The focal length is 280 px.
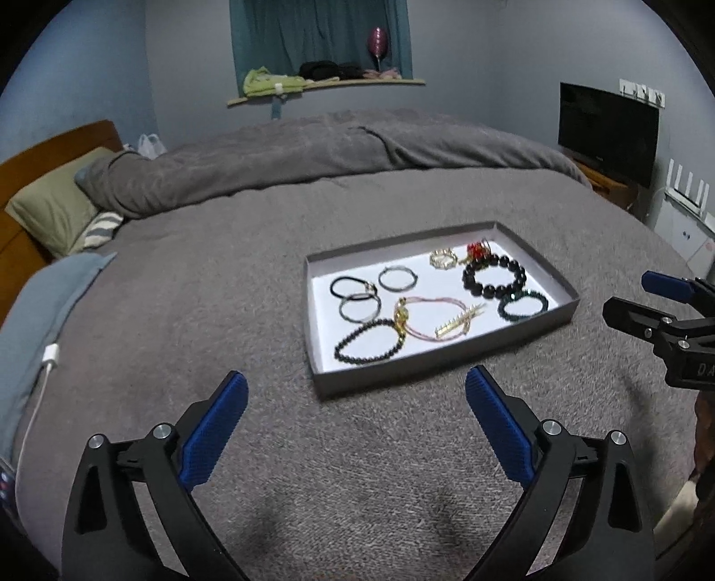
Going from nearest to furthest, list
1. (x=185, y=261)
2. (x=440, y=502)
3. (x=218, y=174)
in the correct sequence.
(x=440, y=502) → (x=185, y=261) → (x=218, y=174)

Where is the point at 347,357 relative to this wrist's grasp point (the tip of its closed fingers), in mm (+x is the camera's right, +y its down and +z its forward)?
(-10, 25, 129)

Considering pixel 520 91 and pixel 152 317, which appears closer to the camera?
pixel 152 317

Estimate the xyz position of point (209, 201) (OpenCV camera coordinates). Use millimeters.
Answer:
(-433, -274, 687)

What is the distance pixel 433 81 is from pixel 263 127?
1.67 m

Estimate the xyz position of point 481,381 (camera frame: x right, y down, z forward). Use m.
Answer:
(0.048, 0.033, 0.096)

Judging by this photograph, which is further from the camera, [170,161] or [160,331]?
[170,161]

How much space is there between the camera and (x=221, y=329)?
0.31m

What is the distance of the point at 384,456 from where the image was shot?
7.13 inches

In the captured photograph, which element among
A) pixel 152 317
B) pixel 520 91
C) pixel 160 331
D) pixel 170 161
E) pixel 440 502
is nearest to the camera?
pixel 440 502

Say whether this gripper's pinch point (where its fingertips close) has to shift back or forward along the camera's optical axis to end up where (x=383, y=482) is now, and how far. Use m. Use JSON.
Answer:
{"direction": "forward", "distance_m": 0.034}

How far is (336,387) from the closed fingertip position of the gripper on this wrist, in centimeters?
10.5

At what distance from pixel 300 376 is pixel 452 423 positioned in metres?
0.14

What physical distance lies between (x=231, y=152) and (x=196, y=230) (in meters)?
0.43

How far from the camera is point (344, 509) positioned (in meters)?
0.15

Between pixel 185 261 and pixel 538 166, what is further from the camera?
pixel 538 166

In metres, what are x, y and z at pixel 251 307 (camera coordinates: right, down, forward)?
(-0.136, 0.015, 0.333)

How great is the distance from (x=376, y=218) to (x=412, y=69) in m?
2.17

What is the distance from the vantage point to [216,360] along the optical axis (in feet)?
0.88

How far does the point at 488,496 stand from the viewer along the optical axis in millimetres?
139

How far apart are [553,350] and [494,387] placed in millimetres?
206

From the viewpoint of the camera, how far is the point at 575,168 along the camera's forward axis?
2.316 ft

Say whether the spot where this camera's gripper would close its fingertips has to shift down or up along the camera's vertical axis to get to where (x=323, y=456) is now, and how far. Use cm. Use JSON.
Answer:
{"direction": "down", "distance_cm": 8.9}

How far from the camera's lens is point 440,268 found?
354 millimetres

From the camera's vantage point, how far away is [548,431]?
0.06 meters

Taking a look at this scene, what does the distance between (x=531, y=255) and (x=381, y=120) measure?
100.7 centimetres

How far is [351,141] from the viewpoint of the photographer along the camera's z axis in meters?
0.71
